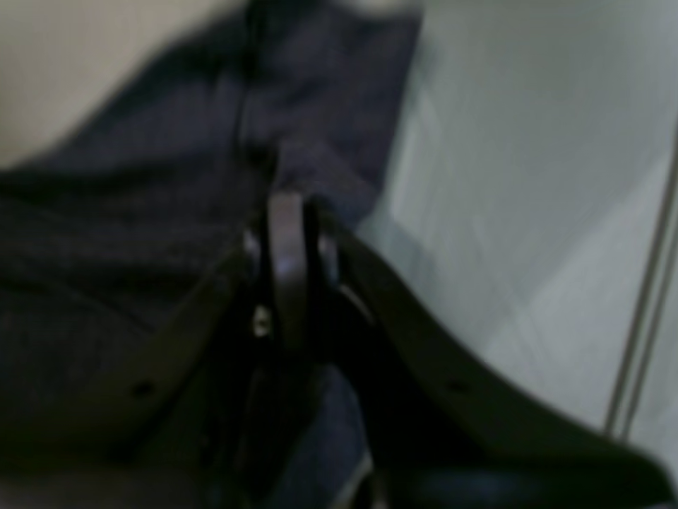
point column 654, row 188 camera distance ... 183 mm.
real distance point column 391, row 338 to point column 59, row 132 ... 191 mm.
point column 391, row 338 depth estimate ... 69 mm.
